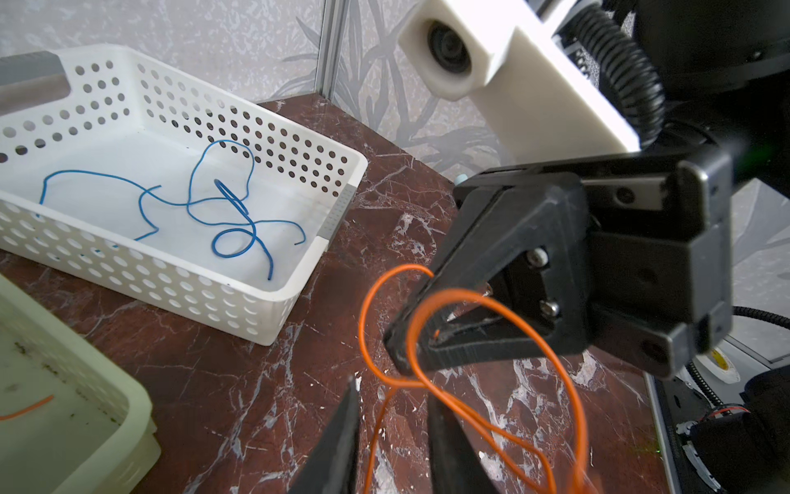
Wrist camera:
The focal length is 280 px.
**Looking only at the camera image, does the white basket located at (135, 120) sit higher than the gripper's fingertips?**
yes

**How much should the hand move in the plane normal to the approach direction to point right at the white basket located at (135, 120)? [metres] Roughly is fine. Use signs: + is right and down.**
[-0.31, -0.06]

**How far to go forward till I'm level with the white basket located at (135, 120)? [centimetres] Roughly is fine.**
30

